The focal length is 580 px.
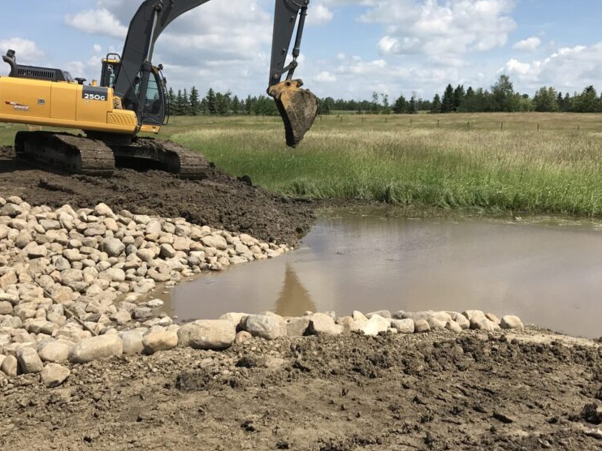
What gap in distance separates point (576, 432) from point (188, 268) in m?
6.18

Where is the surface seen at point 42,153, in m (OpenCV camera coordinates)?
(-5.50, -1.54, 12.47)

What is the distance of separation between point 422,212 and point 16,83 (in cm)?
873

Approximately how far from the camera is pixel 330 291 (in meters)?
7.65

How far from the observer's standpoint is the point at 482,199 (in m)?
13.6

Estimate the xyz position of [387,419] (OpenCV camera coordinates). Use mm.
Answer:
(539, 1213, 3609)

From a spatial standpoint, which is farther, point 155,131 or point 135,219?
point 155,131

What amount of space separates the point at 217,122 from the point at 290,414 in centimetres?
6151

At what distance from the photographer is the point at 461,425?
350 cm

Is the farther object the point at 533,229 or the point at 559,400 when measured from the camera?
the point at 533,229

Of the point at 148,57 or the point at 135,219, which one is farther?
the point at 148,57

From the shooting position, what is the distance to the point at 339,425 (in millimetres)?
3537

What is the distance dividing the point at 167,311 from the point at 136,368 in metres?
2.67

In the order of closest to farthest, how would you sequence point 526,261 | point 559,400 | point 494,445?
point 494,445 → point 559,400 → point 526,261

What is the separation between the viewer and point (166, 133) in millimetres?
39478

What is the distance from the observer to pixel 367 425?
139 inches

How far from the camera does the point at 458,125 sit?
178 feet

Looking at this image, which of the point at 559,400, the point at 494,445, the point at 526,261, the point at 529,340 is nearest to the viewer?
the point at 494,445

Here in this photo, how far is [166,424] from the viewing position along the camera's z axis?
11.7ft

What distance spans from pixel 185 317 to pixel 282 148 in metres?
14.2

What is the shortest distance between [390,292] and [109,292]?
3.58 meters

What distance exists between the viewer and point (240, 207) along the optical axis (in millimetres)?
10737

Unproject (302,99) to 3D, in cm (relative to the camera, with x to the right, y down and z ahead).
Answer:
(4, -250, 1130)
